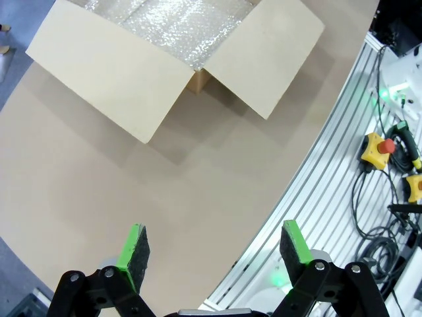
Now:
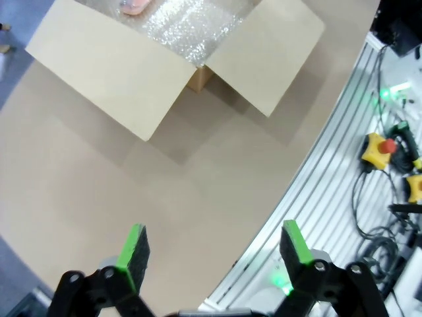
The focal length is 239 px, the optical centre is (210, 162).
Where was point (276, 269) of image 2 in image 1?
[276, 270]
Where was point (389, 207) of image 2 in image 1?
[389, 207]
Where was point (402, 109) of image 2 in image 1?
[401, 109]
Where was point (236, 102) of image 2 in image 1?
[234, 103]
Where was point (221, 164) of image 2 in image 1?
[221, 165]
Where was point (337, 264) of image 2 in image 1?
[338, 264]
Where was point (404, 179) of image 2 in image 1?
[404, 179]
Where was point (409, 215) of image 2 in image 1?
[409, 215]
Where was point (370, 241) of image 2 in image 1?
[370, 241]
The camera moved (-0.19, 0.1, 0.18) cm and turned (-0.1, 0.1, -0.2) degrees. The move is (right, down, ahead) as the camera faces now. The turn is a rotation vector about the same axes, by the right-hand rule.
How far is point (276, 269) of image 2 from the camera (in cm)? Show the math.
Same point in image 1: (276, 270)
Lens distortion: too large to triangulate
Estimated depth ≈ 52.9 cm
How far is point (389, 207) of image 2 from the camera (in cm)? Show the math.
Same point in image 1: (389, 207)
Lens distortion: too large to triangulate
Estimated depth ≈ 53.9 cm
